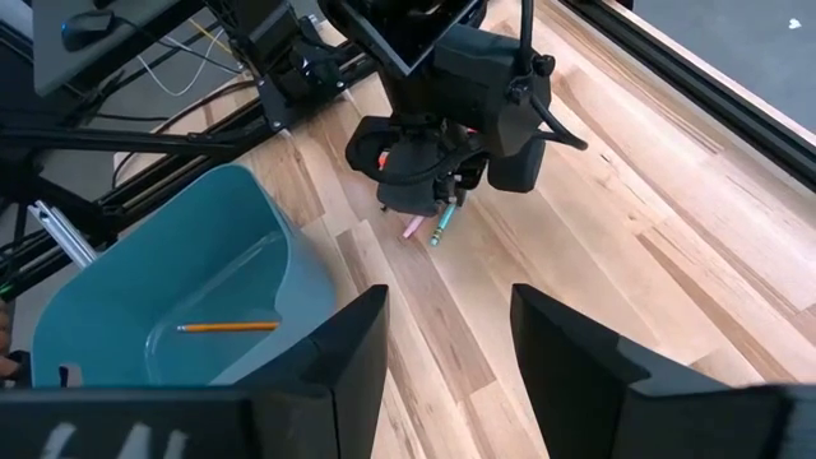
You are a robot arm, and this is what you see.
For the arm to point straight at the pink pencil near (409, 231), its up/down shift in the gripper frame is 0.110 m down.
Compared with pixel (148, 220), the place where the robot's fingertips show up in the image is lower.
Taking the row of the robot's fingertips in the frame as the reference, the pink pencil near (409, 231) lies above it.
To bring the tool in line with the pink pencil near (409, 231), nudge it left.
